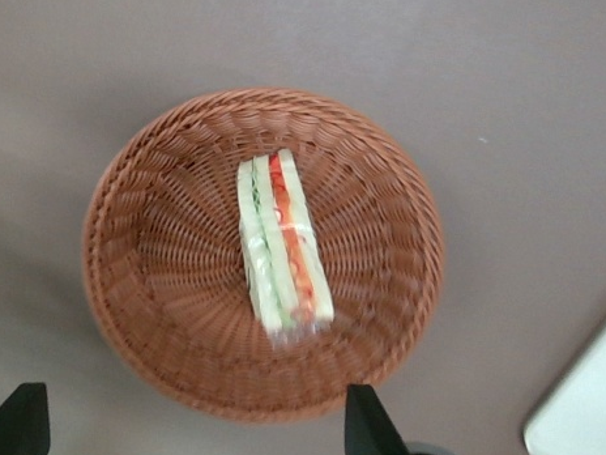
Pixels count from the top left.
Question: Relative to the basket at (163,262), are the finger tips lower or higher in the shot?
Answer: In the shot, the finger tips appear lower than the basket at (163,262).

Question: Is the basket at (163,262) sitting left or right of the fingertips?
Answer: Looks like left.

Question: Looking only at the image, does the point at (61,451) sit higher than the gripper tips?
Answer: No.

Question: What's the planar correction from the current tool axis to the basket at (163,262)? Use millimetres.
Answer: Shift 54 millimetres to the left and 26 millimetres down.

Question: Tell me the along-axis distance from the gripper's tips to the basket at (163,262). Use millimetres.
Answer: 295 millimetres ahead.

